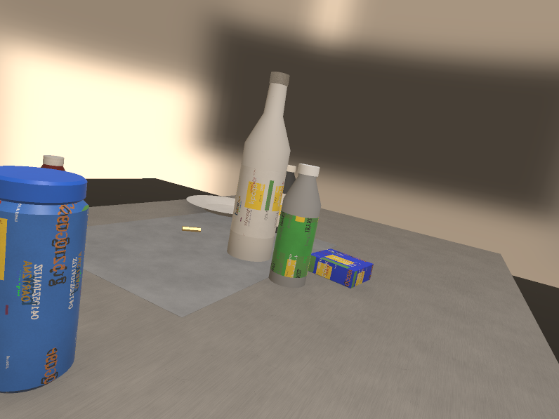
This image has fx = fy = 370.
1. What's the 3D distance the spot at pixel x=80, y=365 to the bottle at x=261, y=179?
0.360 meters.
2. What's the 3D distance the jar at x=39, y=274 to the box at x=340, y=267?
0.422 meters.
3. What's the 3D distance the spot at pixel x=55, y=281 to the spot at pixel x=222, y=215?
0.653 meters.
4. What's the 3D distance the spot at pixel x=336, y=266 to the spot at pixel x=275, y=222?
0.122 meters.
